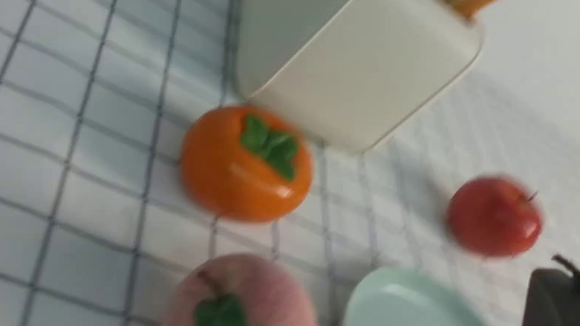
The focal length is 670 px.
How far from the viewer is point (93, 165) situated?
41.0 cm

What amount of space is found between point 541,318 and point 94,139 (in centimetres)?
35.7

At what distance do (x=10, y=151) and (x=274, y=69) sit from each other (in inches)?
7.48

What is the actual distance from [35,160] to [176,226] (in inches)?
3.70

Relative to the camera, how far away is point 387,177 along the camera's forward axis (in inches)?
24.52

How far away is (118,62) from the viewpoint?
0.484 m

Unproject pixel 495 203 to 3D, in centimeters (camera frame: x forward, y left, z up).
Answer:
(59.1, -18.3, -3.6)

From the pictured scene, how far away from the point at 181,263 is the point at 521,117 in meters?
0.718

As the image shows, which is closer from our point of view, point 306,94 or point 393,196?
point 306,94

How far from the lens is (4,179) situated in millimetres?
359

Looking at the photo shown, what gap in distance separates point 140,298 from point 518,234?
35.1 cm

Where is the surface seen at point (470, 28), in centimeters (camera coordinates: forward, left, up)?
(47.7, -13.0, 9.7)

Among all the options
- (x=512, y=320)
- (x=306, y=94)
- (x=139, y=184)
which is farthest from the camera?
(x=512, y=320)

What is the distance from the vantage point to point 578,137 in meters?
1.013

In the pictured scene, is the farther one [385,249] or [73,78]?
[385,249]

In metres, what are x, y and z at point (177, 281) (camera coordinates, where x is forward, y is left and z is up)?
(0.403, 0.067, -0.070)

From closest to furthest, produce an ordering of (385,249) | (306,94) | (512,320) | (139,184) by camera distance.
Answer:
(139,184), (306,94), (385,249), (512,320)

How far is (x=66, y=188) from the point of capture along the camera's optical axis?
15.14 inches

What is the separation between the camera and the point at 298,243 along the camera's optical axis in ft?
1.585

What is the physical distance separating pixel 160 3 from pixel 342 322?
0.306 metres

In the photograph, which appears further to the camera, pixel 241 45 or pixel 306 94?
pixel 241 45

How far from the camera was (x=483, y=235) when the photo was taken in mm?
594

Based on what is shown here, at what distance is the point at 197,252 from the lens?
0.427 meters
